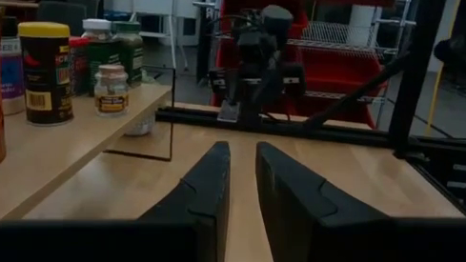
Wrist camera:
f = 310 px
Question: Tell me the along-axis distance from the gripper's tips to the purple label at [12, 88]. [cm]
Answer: Approx. 23.6 cm.

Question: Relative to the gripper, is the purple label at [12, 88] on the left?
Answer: Yes.

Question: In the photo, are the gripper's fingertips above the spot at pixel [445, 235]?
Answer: Yes.

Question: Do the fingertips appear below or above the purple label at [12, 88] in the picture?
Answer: Below.

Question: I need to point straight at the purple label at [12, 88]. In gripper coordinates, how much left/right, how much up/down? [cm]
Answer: Left by 24.4 cm / down by 4.7 cm.

